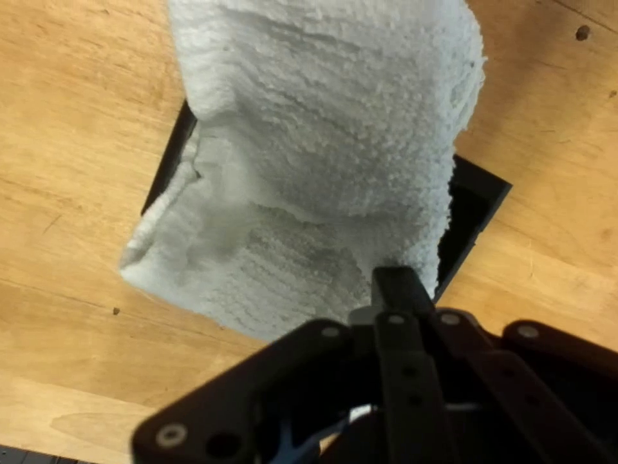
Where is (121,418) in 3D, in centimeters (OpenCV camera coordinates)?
(-15.3, 15.2, 38.4)

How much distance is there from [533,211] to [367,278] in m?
0.229

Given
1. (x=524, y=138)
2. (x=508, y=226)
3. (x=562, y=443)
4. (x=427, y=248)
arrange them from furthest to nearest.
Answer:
(x=508, y=226), (x=524, y=138), (x=427, y=248), (x=562, y=443)

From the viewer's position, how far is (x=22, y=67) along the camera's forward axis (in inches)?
11.13

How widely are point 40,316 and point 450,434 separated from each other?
13.60 inches

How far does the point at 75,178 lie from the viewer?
1.016 feet

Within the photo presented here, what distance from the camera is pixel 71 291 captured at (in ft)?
1.113

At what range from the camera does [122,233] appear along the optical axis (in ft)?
1.071

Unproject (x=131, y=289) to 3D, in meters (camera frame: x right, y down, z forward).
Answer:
(-0.129, 0.042, 0.343)

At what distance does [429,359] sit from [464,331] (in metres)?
0.025

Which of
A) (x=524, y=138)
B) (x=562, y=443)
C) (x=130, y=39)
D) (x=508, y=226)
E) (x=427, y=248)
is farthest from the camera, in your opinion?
(x=508, y=226)

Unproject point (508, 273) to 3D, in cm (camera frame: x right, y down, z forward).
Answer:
(15.7, 3.3, 37.0)

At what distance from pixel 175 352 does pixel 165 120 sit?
0.580ft

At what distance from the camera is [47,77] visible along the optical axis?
286mm

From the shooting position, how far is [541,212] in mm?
353

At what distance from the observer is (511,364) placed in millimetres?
99

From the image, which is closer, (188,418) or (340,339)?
(188,418)

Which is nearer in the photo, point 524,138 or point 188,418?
point 188,418

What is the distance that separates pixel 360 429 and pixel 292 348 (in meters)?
0.028

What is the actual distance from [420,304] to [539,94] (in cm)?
24.6

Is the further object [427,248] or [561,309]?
[561,309]

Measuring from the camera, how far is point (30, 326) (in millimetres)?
346

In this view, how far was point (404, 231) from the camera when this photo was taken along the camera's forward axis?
16.7cm
